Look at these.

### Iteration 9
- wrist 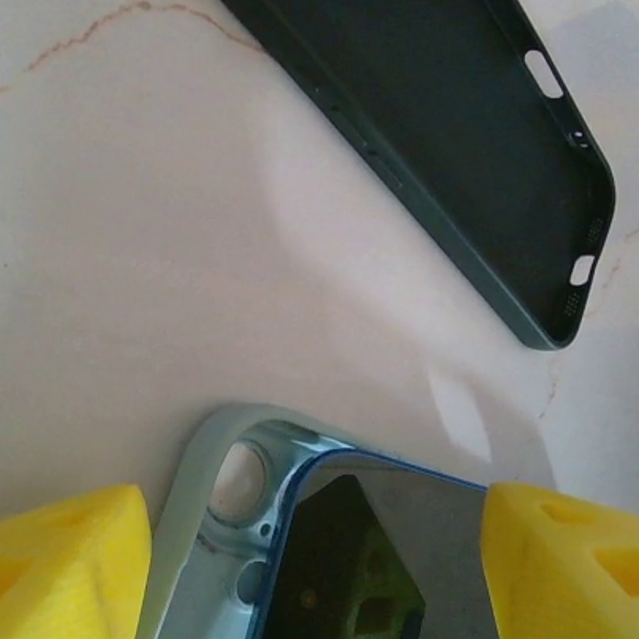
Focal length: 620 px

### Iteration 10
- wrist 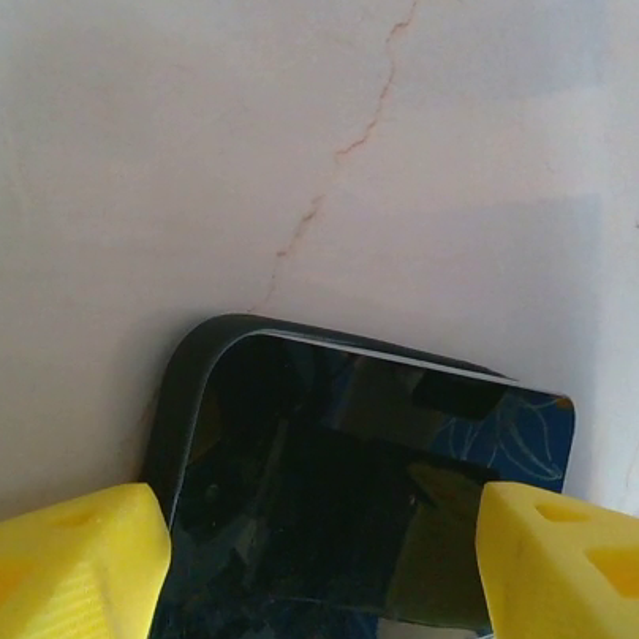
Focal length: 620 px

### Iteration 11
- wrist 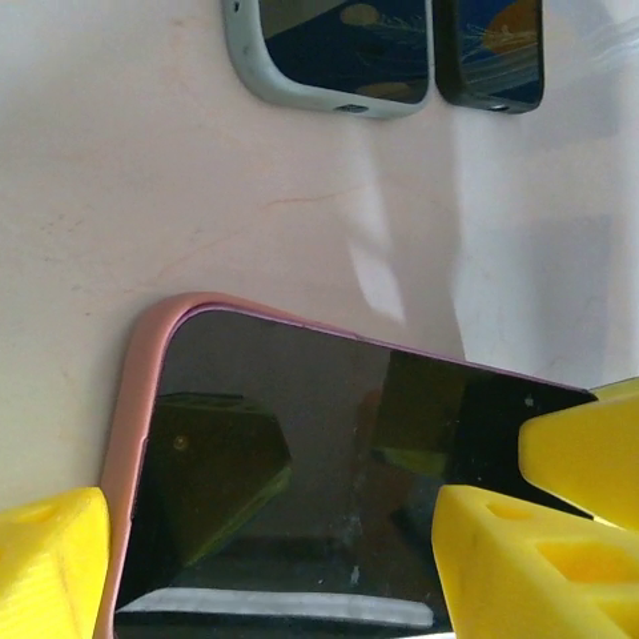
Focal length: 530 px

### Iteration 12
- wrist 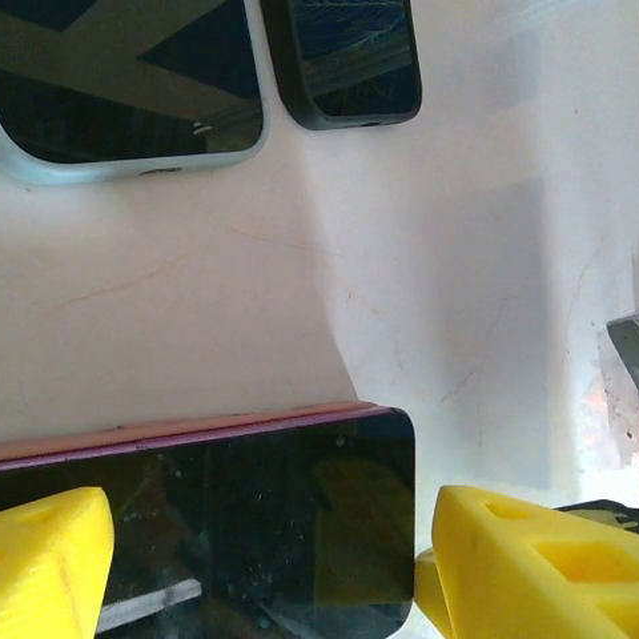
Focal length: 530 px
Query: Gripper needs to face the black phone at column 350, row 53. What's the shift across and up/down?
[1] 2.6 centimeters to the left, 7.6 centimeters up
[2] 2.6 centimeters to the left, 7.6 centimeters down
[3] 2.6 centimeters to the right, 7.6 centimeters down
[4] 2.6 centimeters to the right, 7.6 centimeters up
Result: [4]
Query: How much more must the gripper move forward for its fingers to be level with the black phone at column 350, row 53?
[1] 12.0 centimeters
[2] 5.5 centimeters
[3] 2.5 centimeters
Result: [1]
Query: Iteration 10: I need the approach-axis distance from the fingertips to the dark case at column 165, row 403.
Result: 1.5 centimeters
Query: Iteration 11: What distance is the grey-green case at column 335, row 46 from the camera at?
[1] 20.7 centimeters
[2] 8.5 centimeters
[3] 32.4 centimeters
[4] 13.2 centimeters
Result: [4]
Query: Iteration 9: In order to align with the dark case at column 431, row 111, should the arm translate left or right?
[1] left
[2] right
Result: [2]
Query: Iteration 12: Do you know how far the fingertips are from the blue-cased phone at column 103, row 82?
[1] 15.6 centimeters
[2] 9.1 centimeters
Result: [2]
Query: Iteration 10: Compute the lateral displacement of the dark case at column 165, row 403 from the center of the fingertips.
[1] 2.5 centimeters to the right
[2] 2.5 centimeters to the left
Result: [2]
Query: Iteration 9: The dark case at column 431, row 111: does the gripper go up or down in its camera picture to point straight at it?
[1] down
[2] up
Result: [2]
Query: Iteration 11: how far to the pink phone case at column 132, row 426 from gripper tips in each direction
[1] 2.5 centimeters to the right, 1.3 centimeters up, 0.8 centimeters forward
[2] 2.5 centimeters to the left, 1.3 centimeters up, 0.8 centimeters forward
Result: [2]
